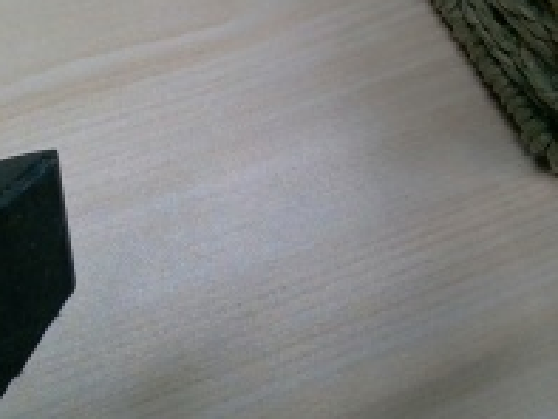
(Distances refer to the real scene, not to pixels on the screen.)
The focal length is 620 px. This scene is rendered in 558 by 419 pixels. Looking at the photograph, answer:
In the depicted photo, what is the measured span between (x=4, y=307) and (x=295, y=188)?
0.072m

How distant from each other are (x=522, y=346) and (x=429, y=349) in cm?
1.9

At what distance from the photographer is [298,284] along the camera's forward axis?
0.127 m

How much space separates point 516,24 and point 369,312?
0.230 ft

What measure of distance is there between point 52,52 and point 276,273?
0.079 m

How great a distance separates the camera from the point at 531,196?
0.135 meters

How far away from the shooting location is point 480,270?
12.8cm

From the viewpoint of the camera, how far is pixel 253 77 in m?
0.149

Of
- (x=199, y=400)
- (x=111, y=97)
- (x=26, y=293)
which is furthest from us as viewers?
(x=111, y=97)

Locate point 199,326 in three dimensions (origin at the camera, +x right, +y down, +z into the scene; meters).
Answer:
(-0.015, 0.023, 0.123)

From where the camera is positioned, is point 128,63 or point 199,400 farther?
point 128,63

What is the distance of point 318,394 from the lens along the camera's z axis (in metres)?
0.118

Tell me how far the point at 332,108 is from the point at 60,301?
0.079 meters

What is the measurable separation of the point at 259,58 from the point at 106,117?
0.039 m

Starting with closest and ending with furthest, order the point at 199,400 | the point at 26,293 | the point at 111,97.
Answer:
the point at 26,293 < the point at 199,400 < the point at 111,97

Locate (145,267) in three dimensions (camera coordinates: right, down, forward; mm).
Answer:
(-27, 12, 129)

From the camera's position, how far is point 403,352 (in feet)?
0.396

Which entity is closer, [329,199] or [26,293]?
[26,293]

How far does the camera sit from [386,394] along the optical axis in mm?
117

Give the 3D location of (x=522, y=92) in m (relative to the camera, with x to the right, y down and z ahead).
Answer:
(0.056, -0.027, 0.135)

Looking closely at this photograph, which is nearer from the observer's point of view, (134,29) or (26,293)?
(26,293)

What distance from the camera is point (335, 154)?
140 mm

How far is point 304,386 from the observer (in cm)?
11.8
